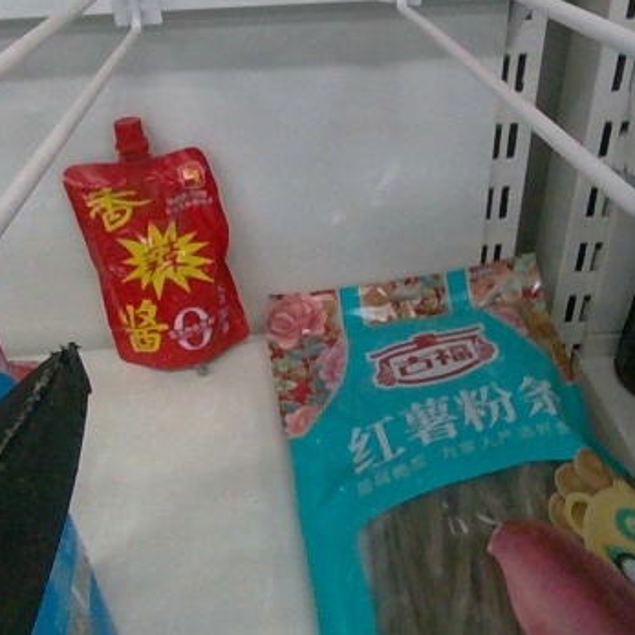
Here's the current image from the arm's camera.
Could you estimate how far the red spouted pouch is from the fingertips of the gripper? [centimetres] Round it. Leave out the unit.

40

